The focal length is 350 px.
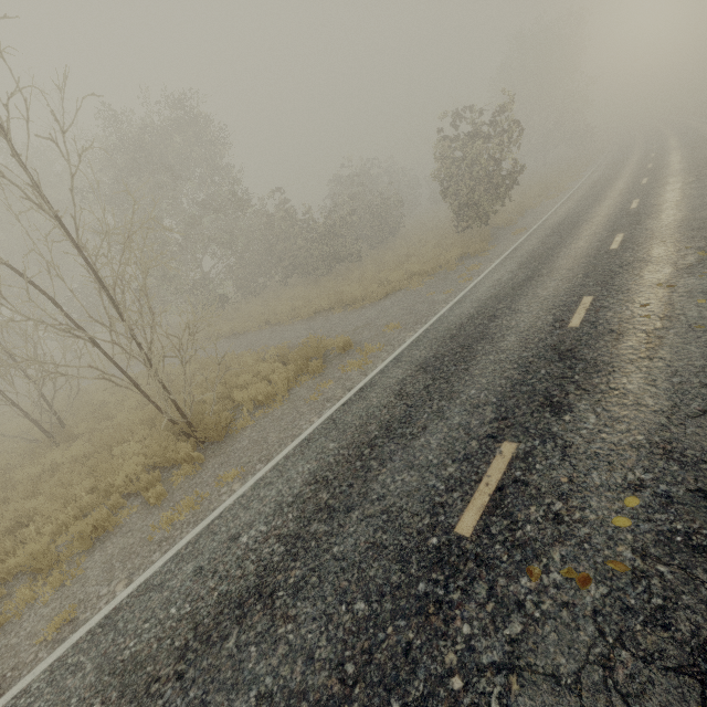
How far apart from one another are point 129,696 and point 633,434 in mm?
5978

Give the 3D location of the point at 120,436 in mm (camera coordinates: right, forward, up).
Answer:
(-6249, 9500, -2241)

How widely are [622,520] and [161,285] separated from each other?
21.9 metres

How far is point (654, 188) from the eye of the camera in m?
14.7

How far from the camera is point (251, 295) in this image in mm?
26516

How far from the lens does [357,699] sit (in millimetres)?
2770

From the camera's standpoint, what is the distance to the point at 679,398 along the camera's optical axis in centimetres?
442

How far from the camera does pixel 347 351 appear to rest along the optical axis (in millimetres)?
10391

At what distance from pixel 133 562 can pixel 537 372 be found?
7048 mm

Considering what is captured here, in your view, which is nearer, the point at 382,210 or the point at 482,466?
the point at 482,466

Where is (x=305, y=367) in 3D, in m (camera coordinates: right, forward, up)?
(-1.35, 9.92, -0.39)

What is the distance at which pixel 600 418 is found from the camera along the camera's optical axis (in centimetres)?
454

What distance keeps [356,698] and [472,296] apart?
955 centimetres

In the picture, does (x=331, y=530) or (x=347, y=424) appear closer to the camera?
(x=331, y=530)

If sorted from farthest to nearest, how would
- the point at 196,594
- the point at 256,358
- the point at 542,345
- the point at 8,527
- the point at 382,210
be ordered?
1. the point at 382,210
2. the point at 256,358
3. the point at 8,527
4. the point at 542,345
5. the point at 196,594

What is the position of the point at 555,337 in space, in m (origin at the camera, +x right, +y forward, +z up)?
(3.80, 6.67, 0.30)

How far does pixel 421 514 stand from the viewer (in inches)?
162

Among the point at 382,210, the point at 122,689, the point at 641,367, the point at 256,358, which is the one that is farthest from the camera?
the point at 382,210

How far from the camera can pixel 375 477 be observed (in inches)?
194

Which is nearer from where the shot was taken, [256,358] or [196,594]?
[196,594]

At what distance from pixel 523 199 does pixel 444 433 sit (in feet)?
84.0

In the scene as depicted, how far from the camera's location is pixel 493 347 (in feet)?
23.4
